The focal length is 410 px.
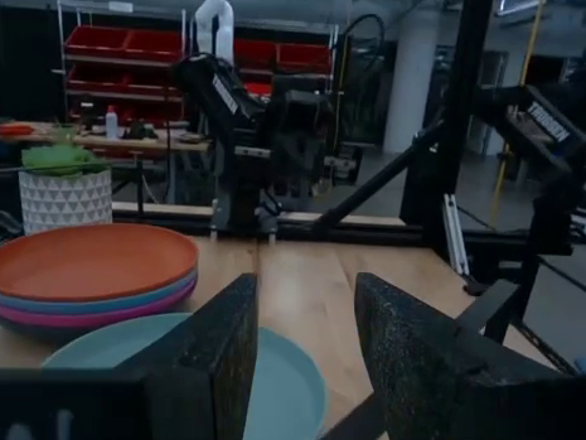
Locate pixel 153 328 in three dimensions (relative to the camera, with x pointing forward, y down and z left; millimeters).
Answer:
(335, 91, 117)

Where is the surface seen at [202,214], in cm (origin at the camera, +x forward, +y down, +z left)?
(81.6, -1.0, 18.3)

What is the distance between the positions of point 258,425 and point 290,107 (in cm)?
41.5

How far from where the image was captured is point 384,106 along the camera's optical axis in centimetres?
446.3

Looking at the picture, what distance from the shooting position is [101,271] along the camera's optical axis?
0.432 metres

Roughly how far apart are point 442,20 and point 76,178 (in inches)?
179.45

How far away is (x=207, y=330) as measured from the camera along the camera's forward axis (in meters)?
0.071

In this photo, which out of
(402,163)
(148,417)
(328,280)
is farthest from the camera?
(402,163)

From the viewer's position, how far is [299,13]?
3.973 metres

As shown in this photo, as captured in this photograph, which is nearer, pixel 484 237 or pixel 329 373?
pixel 329 373

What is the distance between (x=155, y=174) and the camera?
116.62 inches

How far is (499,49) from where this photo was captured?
4.230m

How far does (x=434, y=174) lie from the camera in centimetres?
74.1

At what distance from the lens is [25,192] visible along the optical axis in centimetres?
59.0

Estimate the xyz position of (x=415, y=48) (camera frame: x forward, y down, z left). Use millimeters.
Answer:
(4291, -1781, -1266)

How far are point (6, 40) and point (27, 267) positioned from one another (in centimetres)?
419.4

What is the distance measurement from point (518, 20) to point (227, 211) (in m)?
4.562

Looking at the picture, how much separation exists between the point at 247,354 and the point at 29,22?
4.527 m

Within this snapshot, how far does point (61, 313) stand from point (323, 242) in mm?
524

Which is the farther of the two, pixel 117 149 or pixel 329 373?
pixel 117 149

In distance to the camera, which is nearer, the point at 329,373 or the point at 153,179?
the point at 329,373

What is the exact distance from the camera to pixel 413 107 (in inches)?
173.14

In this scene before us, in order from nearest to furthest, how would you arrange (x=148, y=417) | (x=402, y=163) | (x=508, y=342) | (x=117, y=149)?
(x=148, y=417)
(x=508, y=342)
(x=402, y=163)
(x=117, y=149)
